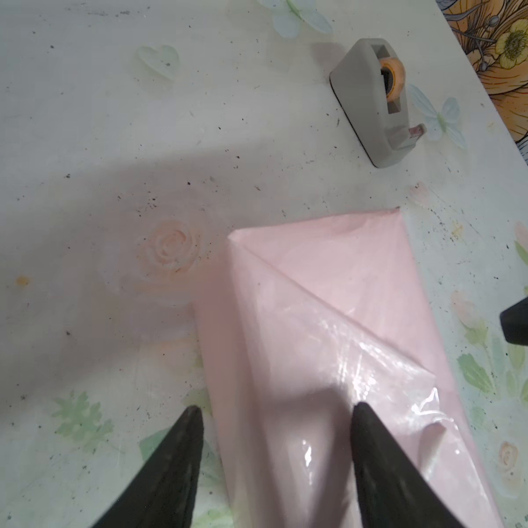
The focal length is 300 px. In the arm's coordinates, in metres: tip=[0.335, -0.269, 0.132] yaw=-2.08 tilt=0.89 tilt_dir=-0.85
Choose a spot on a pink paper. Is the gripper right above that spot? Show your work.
Pink paper: at (319, 332)
Where the gripper would land: (275, 425)
Offset right in the image ≈ 0.012 m
Offset up in the image ≈ 0.026 m
Image right, in the arm's axes = (cos(yaw), sin(yaw)) = (cos(-2.08), sin(-2.08)) = (-0.487, -0.873)
Image up, in the arm's axes = (-sin(yaw), cos(yaw)) = (0.873, -0.487)
Move = offset right × image right + offset up × image up = 0.012 × (-0.487, -0.873) + 0.026 × (0.873, -0.487) = (0.017, -0.023) m
Goal = tip + move = (0.335, -0.269) + (0.017, -0.023) = (0.352, -0.292) m
Distance to move = √(0.017² + (-0.023)²) = 0.029 m
Lined up (within 0.02 m)? 0.029 ≥ 0.02, so no
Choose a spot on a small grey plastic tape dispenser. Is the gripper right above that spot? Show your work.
Small grey plastic tape dispenser: at (369, 75)
Where the gripper would land: (275, 425)
Offset right in the image ≈ 0.133 m
Offset up in the image ≈ 0.278 m
Image right, in the arm's axes = (cos(yaw), sin(yaw)) = (cos(-2.08), sin(-2.08)) = (-0.487, -0.873)
Image up, in the arm's axes = (-sin(yaw), cos(yaw)) = (0.873, -0.487)
Move = offset right × image right + offset up × image up = 0.133 × (-0.487, -0.873) + 0.278 × (0.873, -0.487) = (0.178, -0.251) m
Goal = tip + move = (0.335, -0.269) + (0.178, -0.251) = (0.513, -0.520) m
Distance to move = √(0.178² + (-0.251)²) = 0.308 m
Lined up (within 0.02 m)? 0.308 ≥ 0.02, so no
